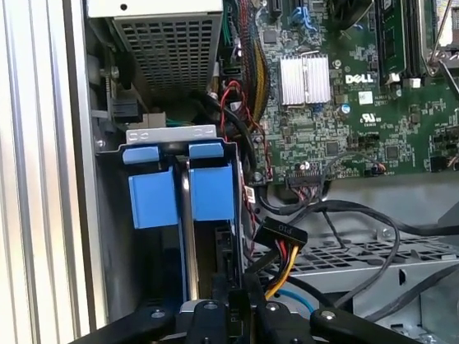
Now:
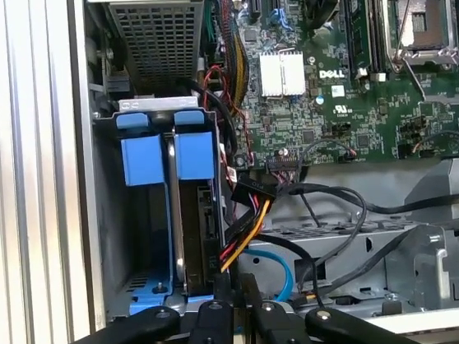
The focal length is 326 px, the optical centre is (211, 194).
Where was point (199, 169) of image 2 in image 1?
[217, 209]
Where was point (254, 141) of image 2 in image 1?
[273, 153]
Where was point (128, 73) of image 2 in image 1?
[136, 90]
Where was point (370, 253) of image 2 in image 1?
[403, 288]
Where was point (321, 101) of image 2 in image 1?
[347, 109]
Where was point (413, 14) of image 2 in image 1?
[453, 9]
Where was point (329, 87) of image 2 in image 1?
[356, 94]
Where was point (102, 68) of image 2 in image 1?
[106, 90]
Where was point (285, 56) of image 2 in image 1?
[309, 60]
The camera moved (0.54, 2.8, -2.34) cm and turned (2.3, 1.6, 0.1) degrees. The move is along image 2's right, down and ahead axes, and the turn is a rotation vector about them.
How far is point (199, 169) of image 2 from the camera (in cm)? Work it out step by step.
Same point in image 1: (217, 209)
Lens distortion: small
With the camera's turn undone = (217, 209) rotated by (-2.3, -1.6, -0.1) degrees = (208, 222)
Shift in y = 222 - 169 = 53 px
Pixels from centre = 222 - 194 = 28 px
Depth = (focal length × move down - pixels from centre × move ahead) / shift = (326 × 2.8 - 28 × (-2.34)) / 53 = (912.8 - (-65.52)) / 53 = 978.32 / 53 = 18.5 cm
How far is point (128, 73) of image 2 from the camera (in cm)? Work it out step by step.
Same point in image 1: (136, 90)
Lens distortion: small
With the camera's turn undone = (136, 90) rotated by (-2.3, -1.6, -0.1) degrees = (127, 104)
Shift in y = 104 - 73 = 31 px
Pixels from centre = 104 - 194 = -90 px
Depth = (focal length × move down - pixels from centre × move ahead) / shift = (326 × 2.8 - (-90) × (-2.34)) / 31 = (912.8 - 210.6) / 31 = 702.2 / 31 = 22.7 cm
